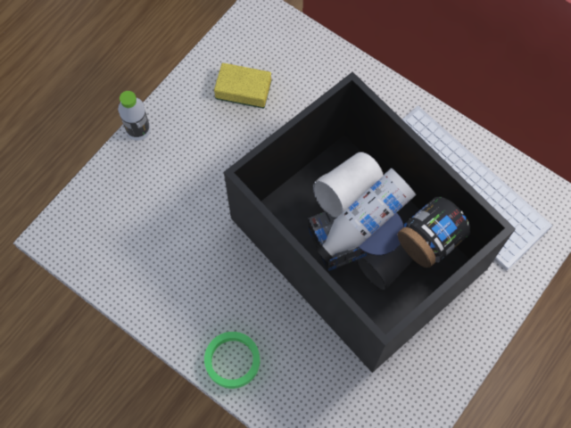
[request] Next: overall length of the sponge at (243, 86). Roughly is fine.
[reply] approximately 0.1m
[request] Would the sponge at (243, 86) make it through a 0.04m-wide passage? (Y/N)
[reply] N
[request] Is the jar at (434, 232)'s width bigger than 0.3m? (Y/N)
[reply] N
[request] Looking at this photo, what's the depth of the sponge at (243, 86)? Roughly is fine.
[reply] approximately 1.8m
